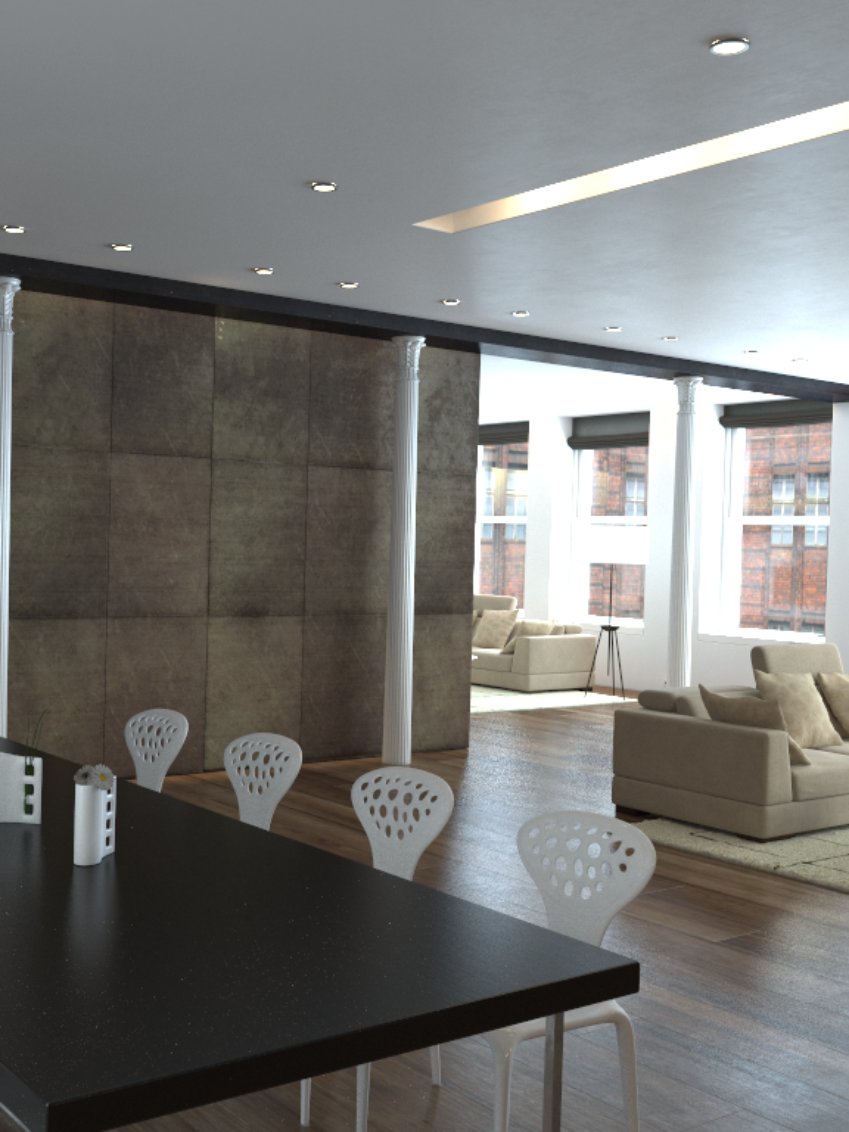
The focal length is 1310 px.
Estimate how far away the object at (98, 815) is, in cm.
307.6
